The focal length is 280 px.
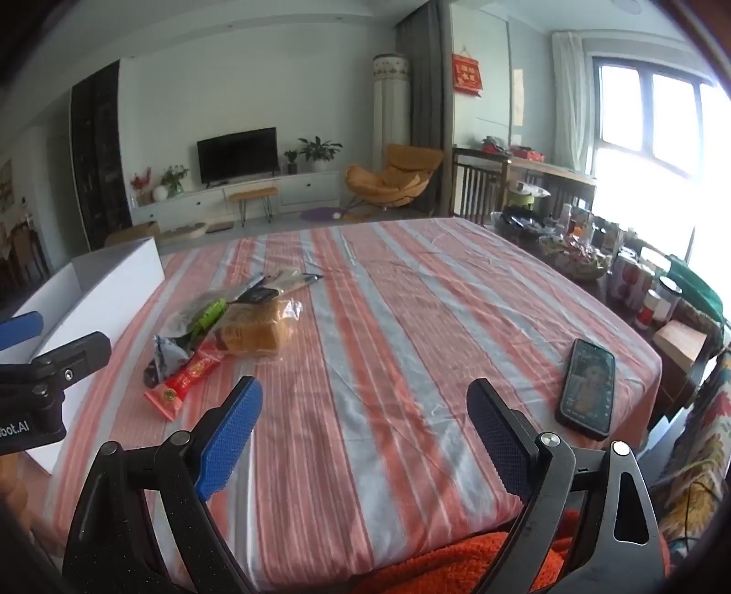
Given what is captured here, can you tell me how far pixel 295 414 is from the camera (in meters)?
0.25

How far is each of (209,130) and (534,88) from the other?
368.7 cm

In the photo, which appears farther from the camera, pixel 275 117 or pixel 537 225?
pixel 275 117

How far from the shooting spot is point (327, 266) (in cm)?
52.8

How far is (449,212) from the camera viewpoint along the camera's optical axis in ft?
8.03

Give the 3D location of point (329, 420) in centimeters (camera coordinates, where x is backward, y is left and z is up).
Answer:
(-24.8, 3.1, -11.1)

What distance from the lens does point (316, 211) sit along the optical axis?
2718 millimetres

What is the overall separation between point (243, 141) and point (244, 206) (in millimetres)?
714

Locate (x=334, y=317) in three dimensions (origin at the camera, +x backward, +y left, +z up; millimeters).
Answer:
(-390, 38, -21)

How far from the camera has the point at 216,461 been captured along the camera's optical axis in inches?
2.58

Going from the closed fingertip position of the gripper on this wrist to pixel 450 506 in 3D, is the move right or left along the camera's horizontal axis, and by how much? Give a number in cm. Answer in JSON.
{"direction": "right", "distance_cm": 6.8}

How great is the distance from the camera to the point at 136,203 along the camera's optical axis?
227.7 centimetres

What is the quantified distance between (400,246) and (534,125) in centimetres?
333.0

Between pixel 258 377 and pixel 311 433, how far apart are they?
0.10m

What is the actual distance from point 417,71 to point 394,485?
3.07m

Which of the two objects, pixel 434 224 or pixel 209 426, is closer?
pixel 209 426

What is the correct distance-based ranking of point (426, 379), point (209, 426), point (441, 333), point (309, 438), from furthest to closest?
point (441, 333) > point (426, 379) > point (309, 438) > point (209, 426)

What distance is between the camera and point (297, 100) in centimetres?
233.4

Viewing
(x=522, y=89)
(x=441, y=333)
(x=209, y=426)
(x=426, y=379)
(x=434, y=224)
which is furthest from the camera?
(x=522, y=89)

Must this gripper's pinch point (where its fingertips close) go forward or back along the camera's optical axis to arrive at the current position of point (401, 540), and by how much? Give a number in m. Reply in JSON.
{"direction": "forward", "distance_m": 0.020}

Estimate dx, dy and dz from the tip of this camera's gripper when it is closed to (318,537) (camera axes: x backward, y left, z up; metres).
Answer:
(-0.023, 0.033, -0.136)

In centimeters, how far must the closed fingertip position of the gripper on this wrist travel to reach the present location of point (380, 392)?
16.0

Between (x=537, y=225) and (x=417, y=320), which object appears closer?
(x=417, y=320)

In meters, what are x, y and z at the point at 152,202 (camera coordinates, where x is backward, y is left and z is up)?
(-2.311, 2.282, 1.092)

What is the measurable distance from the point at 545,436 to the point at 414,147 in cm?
270.5

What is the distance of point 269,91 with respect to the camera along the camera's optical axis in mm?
2202

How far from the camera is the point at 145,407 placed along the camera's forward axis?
23.8 centimetres
